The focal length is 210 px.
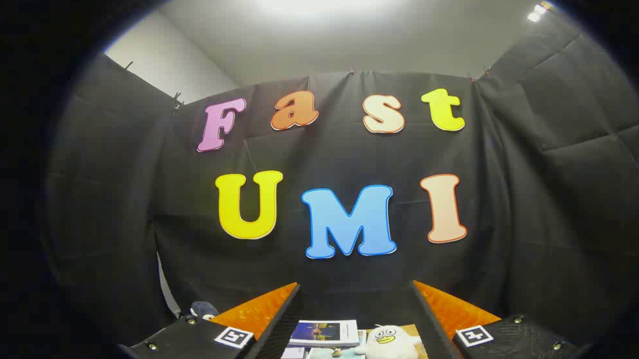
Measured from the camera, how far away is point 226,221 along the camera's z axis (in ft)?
2.757

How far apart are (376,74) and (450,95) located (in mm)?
372

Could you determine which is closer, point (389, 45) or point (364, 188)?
point (364, 188)

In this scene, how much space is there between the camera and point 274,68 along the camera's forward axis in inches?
81.43

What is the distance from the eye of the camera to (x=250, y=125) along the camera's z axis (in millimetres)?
940

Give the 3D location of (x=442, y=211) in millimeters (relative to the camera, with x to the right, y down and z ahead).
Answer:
(454, 129, 686)

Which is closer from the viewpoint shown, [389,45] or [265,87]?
[265,87]

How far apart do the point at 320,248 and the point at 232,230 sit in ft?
1.284

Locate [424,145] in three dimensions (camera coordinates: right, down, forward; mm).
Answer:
(411, -168, 769)

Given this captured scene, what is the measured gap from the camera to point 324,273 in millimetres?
711

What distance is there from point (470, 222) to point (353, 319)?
2.094 ft

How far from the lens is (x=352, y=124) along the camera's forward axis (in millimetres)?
841

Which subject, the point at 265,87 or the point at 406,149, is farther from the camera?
the point at 265,87

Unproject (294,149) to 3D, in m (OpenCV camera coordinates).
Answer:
(-0.103, -0.140, 0.861)

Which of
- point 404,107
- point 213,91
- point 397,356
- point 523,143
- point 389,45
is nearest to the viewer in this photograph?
point 397,356

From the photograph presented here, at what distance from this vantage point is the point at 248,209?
83.6 cm

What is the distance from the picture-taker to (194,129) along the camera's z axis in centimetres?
101.9

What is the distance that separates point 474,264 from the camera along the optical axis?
60.6 cm

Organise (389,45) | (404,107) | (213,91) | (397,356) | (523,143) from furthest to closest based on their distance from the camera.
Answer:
1. (213,91)
2. (389,45)
3. (404,107)
4. (523,143)
5. (397,356)

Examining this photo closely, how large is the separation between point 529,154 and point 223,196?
1.278 metres

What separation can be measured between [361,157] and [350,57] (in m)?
1.722

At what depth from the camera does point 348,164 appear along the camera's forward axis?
800mm

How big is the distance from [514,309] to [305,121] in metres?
1.282
